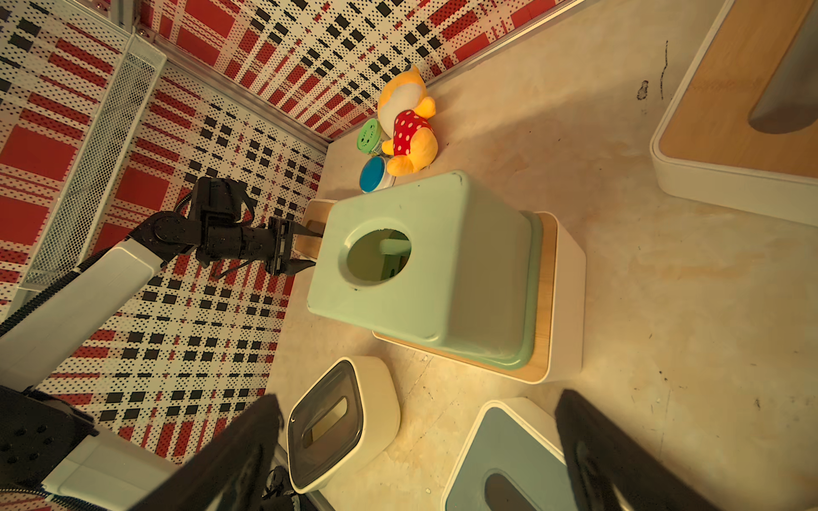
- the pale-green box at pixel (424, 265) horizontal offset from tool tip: right by 7 mm
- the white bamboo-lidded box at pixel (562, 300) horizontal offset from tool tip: right by 120 mm
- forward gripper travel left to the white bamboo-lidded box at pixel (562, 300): 130 mm
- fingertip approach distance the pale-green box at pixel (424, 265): 98 mm
